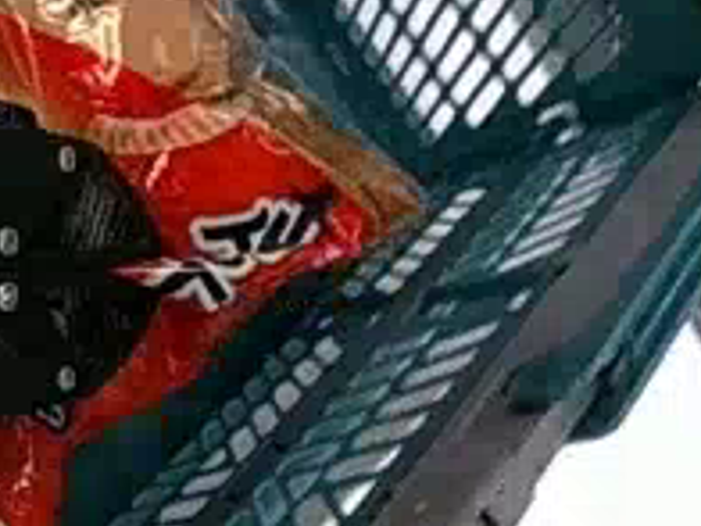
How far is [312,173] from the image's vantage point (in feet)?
0.780

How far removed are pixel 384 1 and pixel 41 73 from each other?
0.148 metres

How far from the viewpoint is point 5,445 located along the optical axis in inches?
7.67

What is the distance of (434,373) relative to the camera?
0.710 feet

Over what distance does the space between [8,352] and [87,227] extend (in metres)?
0.036

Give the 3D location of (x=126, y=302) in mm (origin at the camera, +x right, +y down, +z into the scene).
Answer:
(-59, 10, 211)

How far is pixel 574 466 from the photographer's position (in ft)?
1.174

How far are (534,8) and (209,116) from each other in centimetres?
13.0

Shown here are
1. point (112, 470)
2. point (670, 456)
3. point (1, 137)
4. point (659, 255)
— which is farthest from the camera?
point (670, 456)

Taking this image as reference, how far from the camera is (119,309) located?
208 millimetres

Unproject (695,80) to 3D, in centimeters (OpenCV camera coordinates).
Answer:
(12.1, -6.4, 26.4)

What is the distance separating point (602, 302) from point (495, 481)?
59 millimetres

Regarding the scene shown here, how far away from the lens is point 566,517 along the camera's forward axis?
352 millimetres

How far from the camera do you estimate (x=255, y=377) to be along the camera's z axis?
29.2 centimetres

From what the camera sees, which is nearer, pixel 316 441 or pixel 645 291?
pixel 645 291

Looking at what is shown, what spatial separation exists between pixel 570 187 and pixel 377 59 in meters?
0.108

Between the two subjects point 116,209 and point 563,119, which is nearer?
point 116,209

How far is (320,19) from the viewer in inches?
12.86

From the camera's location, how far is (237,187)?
0.738 ft

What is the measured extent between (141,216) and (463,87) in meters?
0.157

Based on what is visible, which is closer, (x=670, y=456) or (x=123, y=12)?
(x=123, y=12)

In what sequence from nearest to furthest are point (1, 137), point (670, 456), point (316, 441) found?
point (1, 137) → point (316, 441) → point (670, 456)

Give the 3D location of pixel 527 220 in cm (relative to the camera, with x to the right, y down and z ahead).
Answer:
(6.0, -1.5, 26.0)
